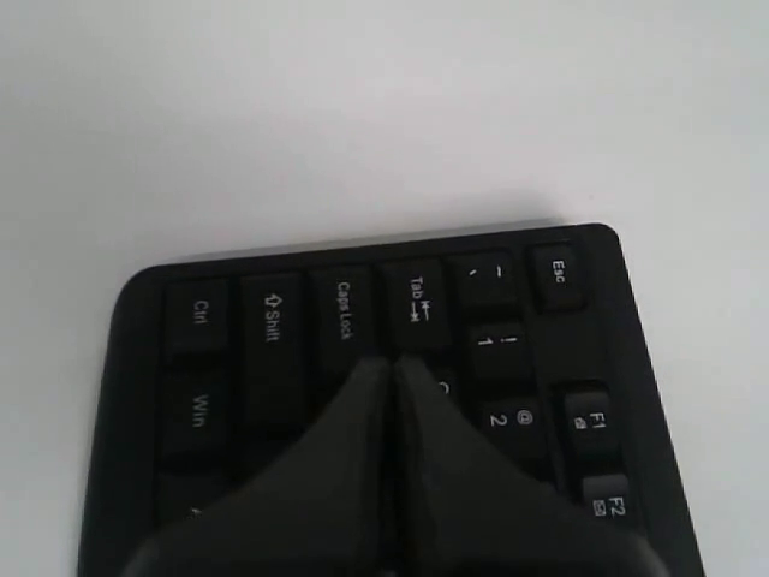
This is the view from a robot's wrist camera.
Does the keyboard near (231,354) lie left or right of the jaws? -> left
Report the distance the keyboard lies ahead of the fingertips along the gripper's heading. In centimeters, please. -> 3.2 cm
